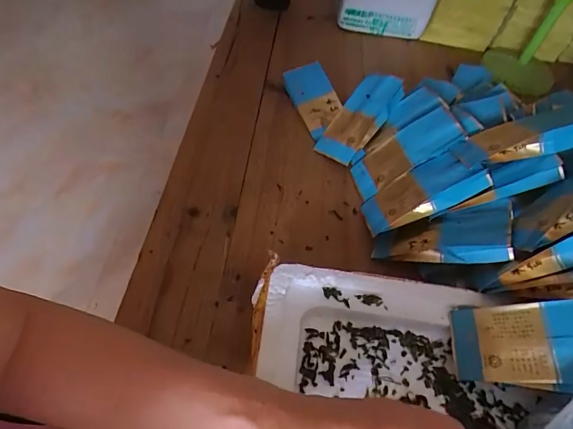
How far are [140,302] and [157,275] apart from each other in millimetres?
31

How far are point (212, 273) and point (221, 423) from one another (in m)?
0.17

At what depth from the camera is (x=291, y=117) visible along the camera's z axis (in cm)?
53.6

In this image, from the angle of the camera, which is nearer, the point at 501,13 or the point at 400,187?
the point at 400,187

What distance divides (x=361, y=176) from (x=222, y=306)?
9.06 inches

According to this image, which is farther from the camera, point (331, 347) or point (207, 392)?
point (331, 347)

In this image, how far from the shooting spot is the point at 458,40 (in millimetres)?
745

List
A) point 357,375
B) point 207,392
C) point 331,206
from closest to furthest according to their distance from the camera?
point 207,392 → point 357,375 → point 331,206

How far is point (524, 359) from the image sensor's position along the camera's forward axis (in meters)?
0.29

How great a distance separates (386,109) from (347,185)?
5.03 inches

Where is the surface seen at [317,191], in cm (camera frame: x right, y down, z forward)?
(3.6, -2.7, 46.5)

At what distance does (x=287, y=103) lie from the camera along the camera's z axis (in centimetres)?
54.9

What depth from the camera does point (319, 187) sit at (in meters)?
0.47

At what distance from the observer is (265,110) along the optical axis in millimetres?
540

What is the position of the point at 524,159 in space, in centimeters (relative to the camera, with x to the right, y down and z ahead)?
(23.0, -5.3, 38.1)

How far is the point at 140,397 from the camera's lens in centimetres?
25.1

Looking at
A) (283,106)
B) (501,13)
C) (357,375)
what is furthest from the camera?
(501,13)

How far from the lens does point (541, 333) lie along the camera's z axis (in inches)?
11.53

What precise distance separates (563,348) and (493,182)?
6.67 inches

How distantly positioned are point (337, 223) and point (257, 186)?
99 millimetres

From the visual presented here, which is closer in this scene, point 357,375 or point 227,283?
point 357,375

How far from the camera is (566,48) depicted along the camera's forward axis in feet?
2.46

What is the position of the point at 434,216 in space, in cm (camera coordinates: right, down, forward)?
(15.4, 0.2, 40.9)
